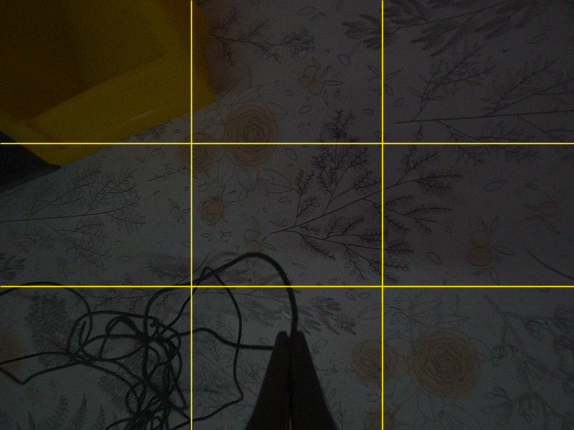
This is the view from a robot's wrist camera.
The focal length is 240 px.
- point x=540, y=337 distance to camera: 13.6 centimetres
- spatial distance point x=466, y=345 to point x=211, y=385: 17.3 centimetres
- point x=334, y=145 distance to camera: 15.2 centimetres
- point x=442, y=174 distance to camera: 14.0 centimetres
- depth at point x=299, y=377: 7.1 centimetres
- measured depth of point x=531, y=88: 12.8 centimetres
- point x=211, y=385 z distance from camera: 18.2 centimetres
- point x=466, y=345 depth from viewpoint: 14.4 centimetres
